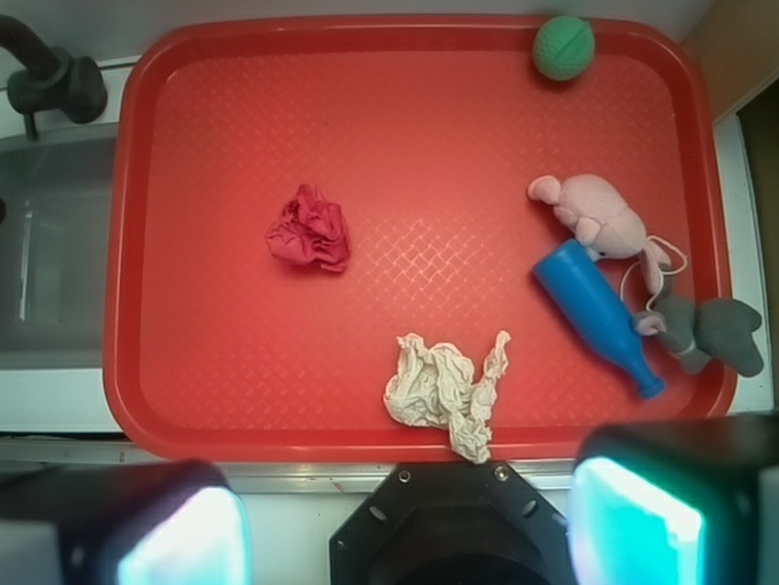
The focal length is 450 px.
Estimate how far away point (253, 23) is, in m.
0.312
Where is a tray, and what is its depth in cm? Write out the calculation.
Location: (424, 121)
Endpoints: (110, 239), (723, 239)
Span in the image = 723 - 110 = 613 px
True span ≈ 41.9 cm
Depth = focal length · true span / span in the image = 450 · 41.9 / 613 = 30.8 cm
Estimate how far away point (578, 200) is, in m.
0.288
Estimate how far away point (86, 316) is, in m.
0.313
